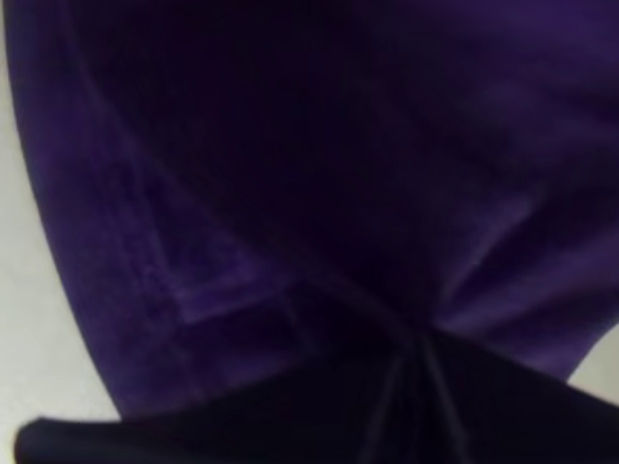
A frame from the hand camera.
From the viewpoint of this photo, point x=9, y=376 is 10.8 cm away.
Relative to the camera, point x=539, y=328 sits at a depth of 17.1 cm.
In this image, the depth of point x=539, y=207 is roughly 16.9 cm.
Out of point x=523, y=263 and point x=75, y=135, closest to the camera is point x=75, y=135.
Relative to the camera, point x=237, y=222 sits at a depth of 13.2 cm.
